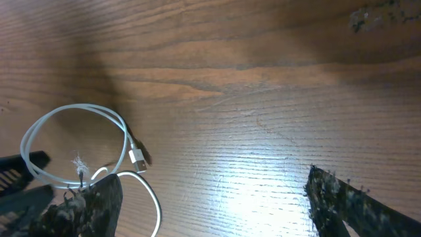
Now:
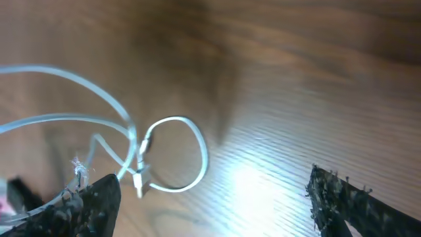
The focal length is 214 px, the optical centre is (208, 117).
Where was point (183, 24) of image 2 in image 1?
[91, 83]
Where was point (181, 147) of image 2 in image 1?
[124, 189]
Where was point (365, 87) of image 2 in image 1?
[231, 94]
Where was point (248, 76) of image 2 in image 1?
[152, 111]
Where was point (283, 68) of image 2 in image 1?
[173, 97]
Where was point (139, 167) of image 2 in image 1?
hidden
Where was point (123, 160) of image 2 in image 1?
hidden
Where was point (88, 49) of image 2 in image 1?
[22, 126]
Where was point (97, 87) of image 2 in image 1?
hidden
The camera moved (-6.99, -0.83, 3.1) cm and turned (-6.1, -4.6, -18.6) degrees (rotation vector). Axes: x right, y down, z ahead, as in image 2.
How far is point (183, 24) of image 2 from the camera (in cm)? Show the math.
Match in image 1: (91, 83)
Lens distortion: small
With the camera's turn undone = (91, 83) rotated by (6.1, 4.6, 18.6) degrees = (129, 28)
Shift in x = 129 - 183 = -54 px
Pixels from centre = 129 - 208 = -79 px
Depth = (focal length · move right - pixels from centre · move ahead) / shift = (214 · (-6.99) - (-79) · 3.1) / (-54) = (-1495.86 - (-244.9)) / (-54) = -1250.96 / (-54) = 23.2 cm
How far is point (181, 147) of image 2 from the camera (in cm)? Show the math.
Match in image 1: (124, 189)
Lens distortion: small
With the camera's turn undone = (124, 189) rotated by (6.1, 4.6, 18.6) degrees = (131, 137)
Shift in x = 131 - 181 = -50 px
Pixels from centre = 131 - 208 = -77 px
Depth = (focal length · move right - pixels from centre · move ahead) / shift = (214 · (-6.99) - (-77) · 3.1) / (-50) = (-1495.86 - (-238.7)) / (-50) = -1257.16 / (-50) = 25.1 cm
